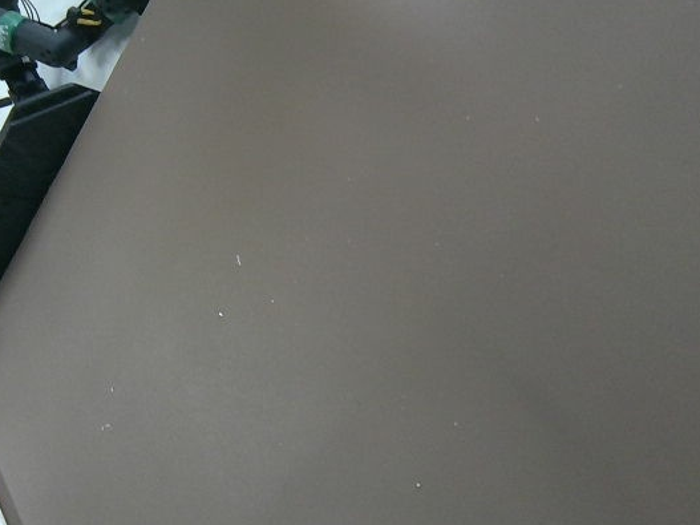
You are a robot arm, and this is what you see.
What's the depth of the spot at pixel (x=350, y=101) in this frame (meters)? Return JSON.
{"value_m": 0.330}
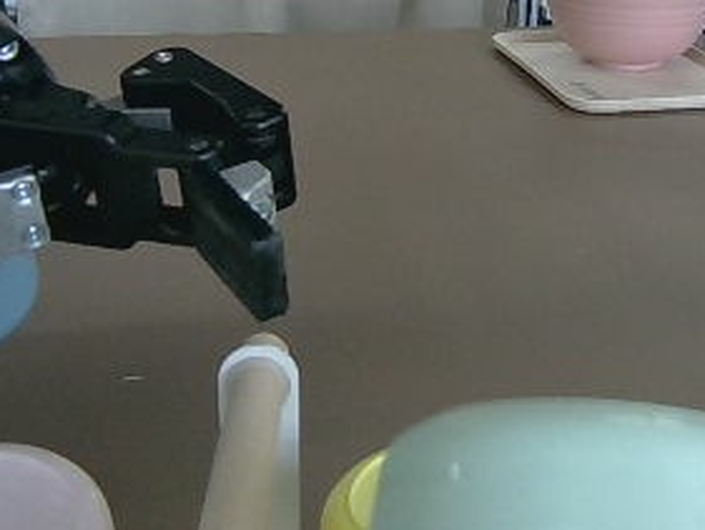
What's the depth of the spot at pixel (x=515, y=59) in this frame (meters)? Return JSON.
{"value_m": 1.262}
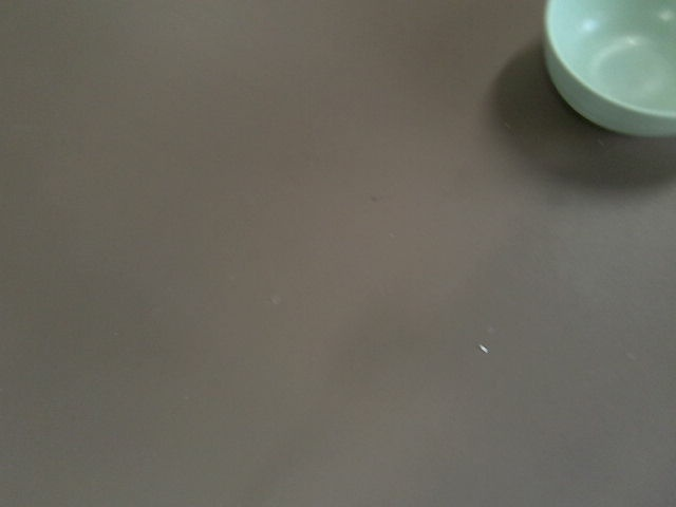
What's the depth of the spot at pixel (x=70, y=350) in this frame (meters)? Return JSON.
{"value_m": 0.322}
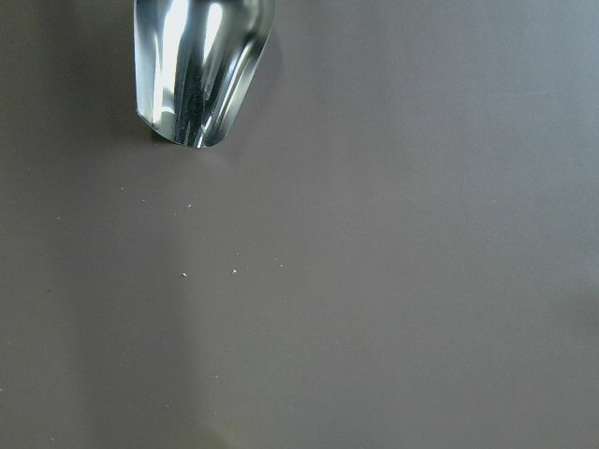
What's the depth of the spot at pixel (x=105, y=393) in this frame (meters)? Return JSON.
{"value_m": 0.345}
